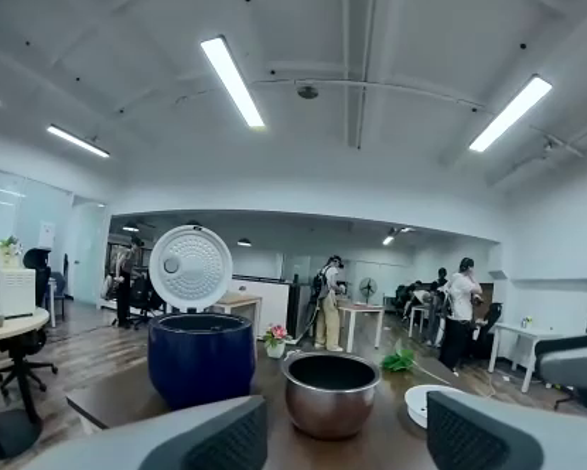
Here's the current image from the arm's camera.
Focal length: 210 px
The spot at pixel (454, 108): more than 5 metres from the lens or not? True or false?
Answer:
false
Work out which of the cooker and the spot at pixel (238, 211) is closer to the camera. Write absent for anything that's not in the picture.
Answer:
the cooker
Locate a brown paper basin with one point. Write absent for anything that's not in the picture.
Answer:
absent
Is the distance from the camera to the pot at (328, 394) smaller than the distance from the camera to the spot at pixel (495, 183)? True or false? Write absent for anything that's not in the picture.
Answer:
true
